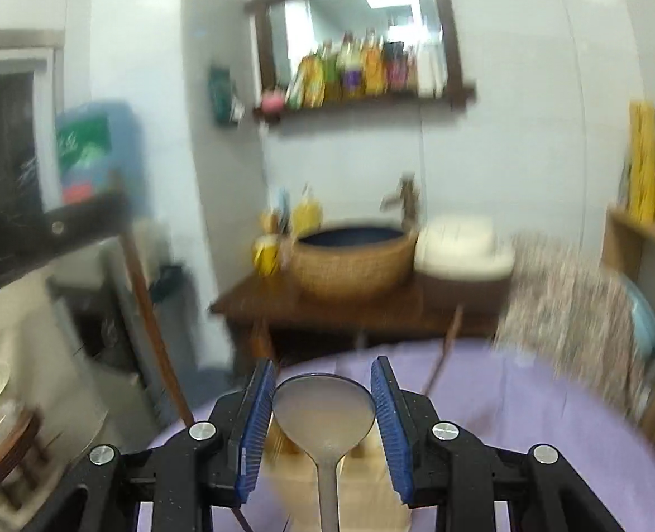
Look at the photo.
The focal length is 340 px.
The surface at x=503, y=171 is at a depth of 1010 mm.
The photo places the surface at x=87, y=433 at a depth of 939 mm.
The depth at the surface at x=326, y=119 is 1141 mm.
The depth of the surface at x=284, y=494 is 261 mm.
The surface at x=149, y=492 lies at roughly 60 mm from the camera.
